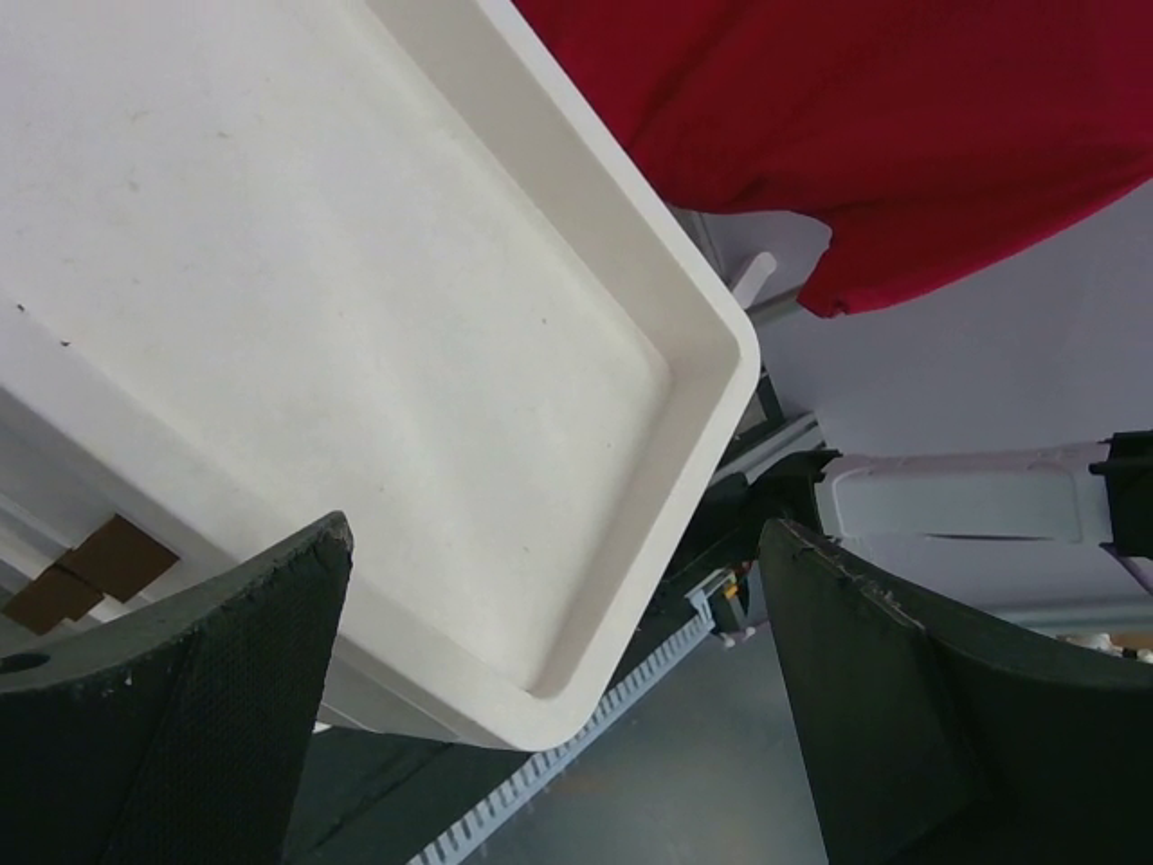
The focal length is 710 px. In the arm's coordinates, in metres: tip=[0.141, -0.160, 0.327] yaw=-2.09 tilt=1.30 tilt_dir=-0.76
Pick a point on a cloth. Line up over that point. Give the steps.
Cloth: pixel (854, 148)
Spot straight below the gripper: (375, 568)
Offset right in the picture ≈ 0.291 m
Offset up in the picture ≈ 0.300 m
Picture right, in the arm's axes = (cos(yaw), sin(yaw)) = (cos(-2.09), sin(-2.09)) = (-0.496, -0.868)
Picture up, in the arm's axes = (-sin(yaw), cos(yaw)) = (0.868, -0.496)
Move = offset right * picture right + offset up * picture up = 0.291 * (-0.496, -0.868) + 0.300 * (0.868, -0.496) = (0.116, -0.401) m
New position = tip + move = (0.141, -0.160) + (0.116, -0.401) = (0.257, -0.561) m
Length of the move = sqrt(0.116^2 + (-0.401)^2) = 0.417 m
Lined up before moving (within 0.02 m)? 0.417 >= 0.02, so no
